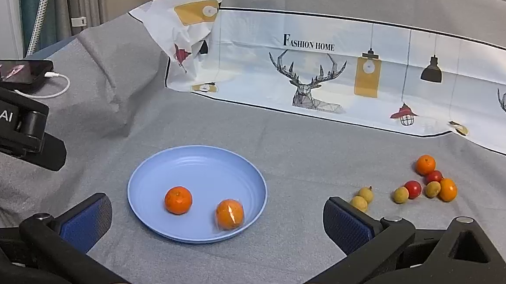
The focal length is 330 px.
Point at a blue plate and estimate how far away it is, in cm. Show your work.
Location: (215, 175)
Edges: (128, 194), (266, 194)
Span in the image = 266 − 128 = 138 px
Physical span ≈ 19.4 cm
Distance from the camera = focal length × physical span / span in the image = 330 × 19.4 / 138 = 46.4 cm
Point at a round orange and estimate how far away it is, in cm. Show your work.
Location: (178, 199)
Edges: (164, 200), (192, 200)
Span in the image = 192 − 164 = 28 px
Physical span ≈ 3.7 cm
Distance from the camera = focal length × physical span / span in the image = 330 × 3.7 / 28 = 43.6 cm
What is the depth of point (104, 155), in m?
0.532
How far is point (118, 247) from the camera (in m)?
0.379
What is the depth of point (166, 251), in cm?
37.9
